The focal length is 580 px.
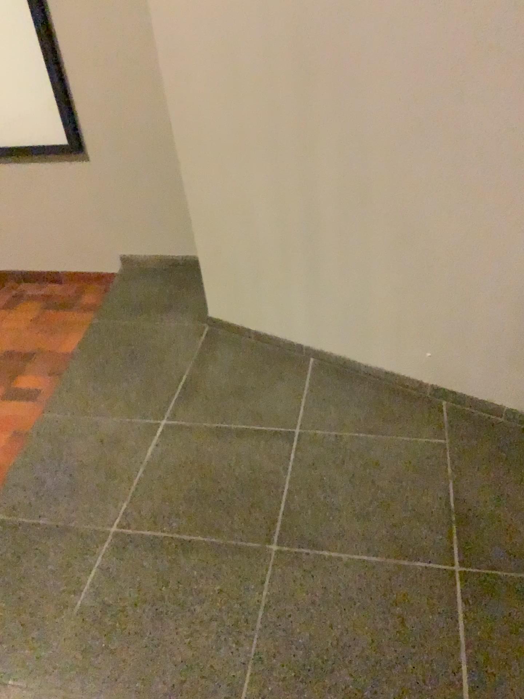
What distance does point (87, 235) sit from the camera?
145 inches

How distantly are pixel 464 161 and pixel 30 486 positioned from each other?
1964 mm

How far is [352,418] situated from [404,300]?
20.6 inches

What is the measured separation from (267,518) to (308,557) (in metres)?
0.21

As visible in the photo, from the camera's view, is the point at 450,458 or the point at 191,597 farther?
the point at 450,458

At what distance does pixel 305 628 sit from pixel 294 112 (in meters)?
1.72

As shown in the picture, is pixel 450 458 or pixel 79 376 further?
pixel 79 376

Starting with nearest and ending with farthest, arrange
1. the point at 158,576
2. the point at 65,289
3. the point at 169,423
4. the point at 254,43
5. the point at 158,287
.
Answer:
1. the point at 158,576
2. the point at 254,43
3. the point at 169,423
4. the point at 158,287
5. the point at 65,289

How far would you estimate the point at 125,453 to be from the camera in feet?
7.75

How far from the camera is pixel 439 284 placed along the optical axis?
2164 millimetres

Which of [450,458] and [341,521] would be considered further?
[450,458]

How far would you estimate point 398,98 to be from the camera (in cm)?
187

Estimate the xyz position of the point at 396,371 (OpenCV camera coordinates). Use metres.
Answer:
(0.58, 0.13, 2.52)

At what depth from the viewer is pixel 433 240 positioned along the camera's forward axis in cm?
208

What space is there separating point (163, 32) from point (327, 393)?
160 centimetres

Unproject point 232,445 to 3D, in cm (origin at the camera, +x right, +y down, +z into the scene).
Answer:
(-12, 42, 235)

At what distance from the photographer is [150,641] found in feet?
5.63

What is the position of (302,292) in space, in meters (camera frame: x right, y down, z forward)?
(0.19, -0.22, 2.58)

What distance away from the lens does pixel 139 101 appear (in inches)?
122

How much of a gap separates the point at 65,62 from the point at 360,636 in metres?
2.97

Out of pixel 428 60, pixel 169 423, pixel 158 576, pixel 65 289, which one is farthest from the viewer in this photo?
pixel 65 289

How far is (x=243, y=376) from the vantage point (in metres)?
2.69

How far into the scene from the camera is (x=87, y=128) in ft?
10.7
